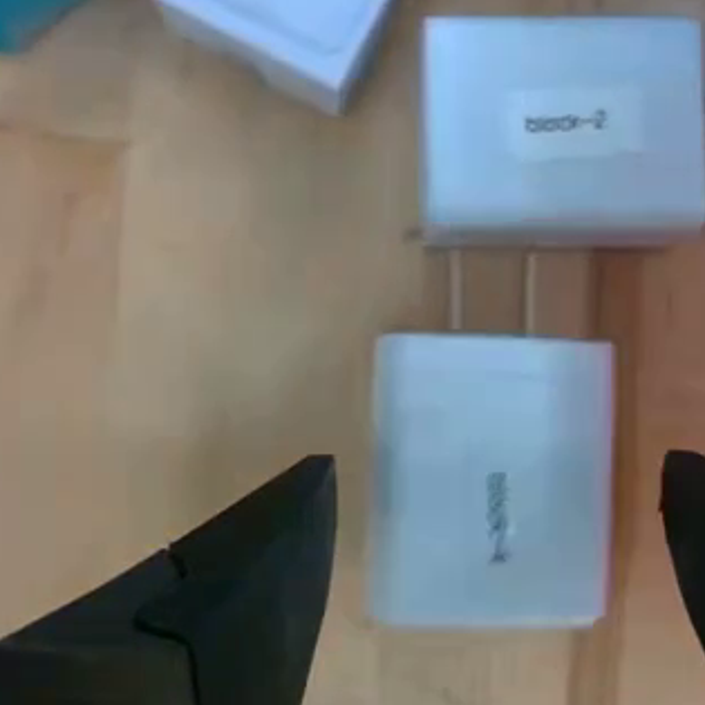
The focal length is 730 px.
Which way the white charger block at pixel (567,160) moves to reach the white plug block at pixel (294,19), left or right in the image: left.
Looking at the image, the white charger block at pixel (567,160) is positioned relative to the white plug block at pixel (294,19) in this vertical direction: down.
